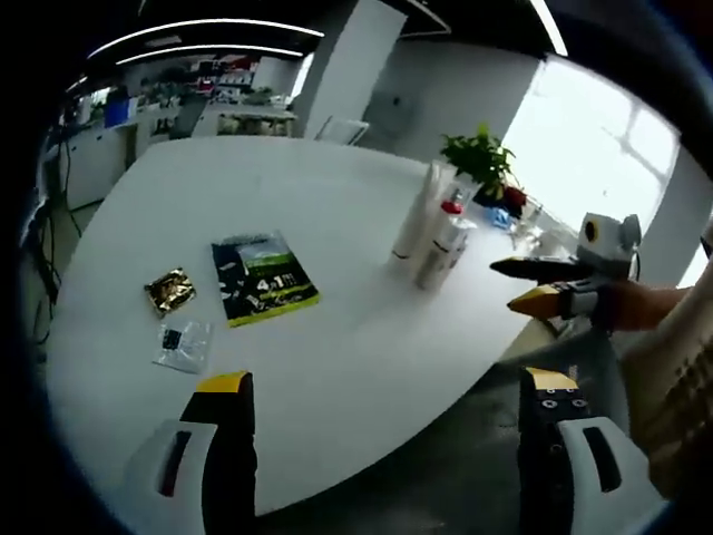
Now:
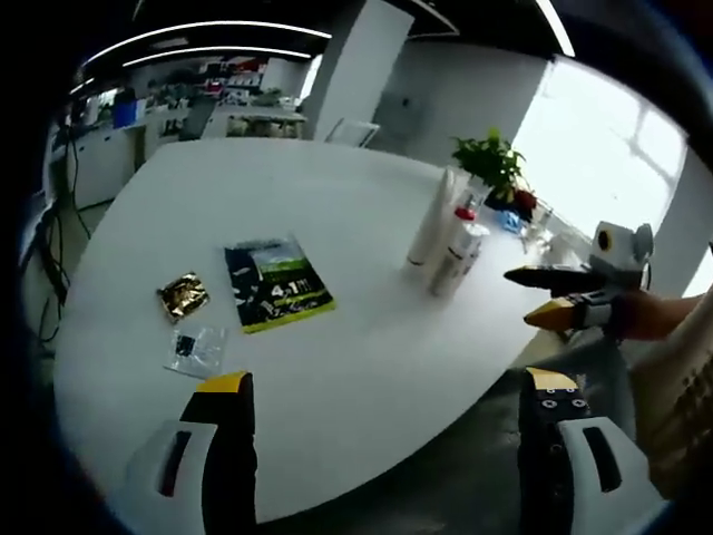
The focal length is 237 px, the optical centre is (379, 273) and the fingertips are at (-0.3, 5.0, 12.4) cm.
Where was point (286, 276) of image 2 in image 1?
[271, 271]
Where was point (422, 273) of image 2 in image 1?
[408, 267]
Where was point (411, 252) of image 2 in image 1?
[396, 246]
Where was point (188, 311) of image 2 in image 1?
[175, 305]
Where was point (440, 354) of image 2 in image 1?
[427, 347]
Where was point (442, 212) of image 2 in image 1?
[427, 206]
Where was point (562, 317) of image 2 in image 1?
[547, 304]
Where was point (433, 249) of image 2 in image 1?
[419, 242]
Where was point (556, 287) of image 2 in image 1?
[542, 276]
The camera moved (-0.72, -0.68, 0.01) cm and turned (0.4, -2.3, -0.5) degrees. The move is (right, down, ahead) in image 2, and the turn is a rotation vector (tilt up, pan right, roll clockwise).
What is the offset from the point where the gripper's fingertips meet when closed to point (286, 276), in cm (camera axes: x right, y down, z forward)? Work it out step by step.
Match in image 1: (271, 271)
Lens distortion: small
Without the rotation = (271, 271) rotated by (-0.4, 2.3, 0.5) degrees = (282, 272)
Shift in x = 282 - 286 = -4 px, too small to triangulate
Depth by eye ~ 29.4 cm
Right of the camera ~ -12.3 cm
Down from the camera ~ 0.4 cm
Offset = (right, down, depth) - fingertips = (-12.3, 0.4, 29.4) - (-0.3, 5.0, 12.4) = (-12.0, -4.6, 17.0) cm
Would closing now pinch that exact spot? no
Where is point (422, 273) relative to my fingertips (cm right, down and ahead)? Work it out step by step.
Match in image 1: (408, 267)
Lens distortion: small
Without the rotation = (408, 267) rotated by (-0.4, 2.3, 0.5) degrees = (418, 269)
Shift in x = 418 - 422 = -4 px, too small to triangulate
Depth by eye ~ 36.7 cm
Right of the camera = (x - centre x) * depth / focal length = (422 - 379) * 36.7 / 237 = 6.7 cm
Down from the camera = (y - centre y) * depth / focal length = (273 - 273) * 36.7 / 237 = 0.0 cm
Offset = (right, down, depth) - fingertips = (6.7, 0.0, 36.7) - (-0.3, 5.0, 12.4) = (7.0, -5.0, 24.3) cm
Would closing now pinch that exact spot? no
